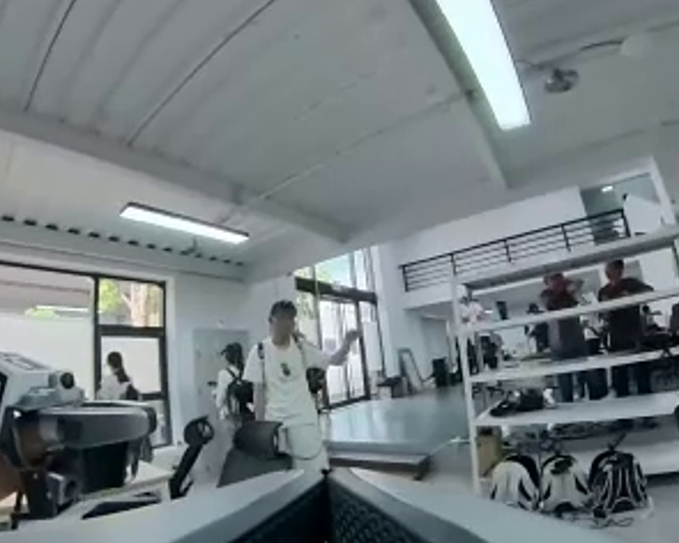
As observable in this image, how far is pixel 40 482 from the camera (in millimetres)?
219

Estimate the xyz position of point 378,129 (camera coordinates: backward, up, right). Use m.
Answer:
(-2.541, 1.066, 0.296)

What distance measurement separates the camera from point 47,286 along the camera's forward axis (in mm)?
3288

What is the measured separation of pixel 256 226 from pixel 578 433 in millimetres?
3989

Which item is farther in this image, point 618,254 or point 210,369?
point 210,369

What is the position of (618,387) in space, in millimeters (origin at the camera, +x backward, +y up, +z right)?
(-2666, -1029, 2625)

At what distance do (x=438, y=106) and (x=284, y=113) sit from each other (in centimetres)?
106.6

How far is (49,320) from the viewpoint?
3.238 m

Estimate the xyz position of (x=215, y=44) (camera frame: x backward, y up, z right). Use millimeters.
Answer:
(-1606, 1198, -632)

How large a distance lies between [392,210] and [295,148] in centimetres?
168.2

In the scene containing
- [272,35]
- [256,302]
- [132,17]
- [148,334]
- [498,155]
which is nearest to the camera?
[132,17]

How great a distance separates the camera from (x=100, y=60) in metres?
1.500

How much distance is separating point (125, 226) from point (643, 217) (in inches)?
362.28

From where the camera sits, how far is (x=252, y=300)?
16.899 ft

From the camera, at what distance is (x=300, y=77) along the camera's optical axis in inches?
76.14

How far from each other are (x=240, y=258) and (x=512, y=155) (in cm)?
377.5

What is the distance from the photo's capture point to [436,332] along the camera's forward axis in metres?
5.975

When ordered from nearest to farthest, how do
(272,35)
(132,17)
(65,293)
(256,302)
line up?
(132,17) < (272,35) < (65,293) < (256,302)

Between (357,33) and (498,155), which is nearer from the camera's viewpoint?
(357,33)

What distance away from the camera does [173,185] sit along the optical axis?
2.515 metres

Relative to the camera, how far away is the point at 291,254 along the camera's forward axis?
184.67 inches

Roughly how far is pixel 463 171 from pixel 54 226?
4.295m

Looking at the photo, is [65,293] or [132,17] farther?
[65,293]
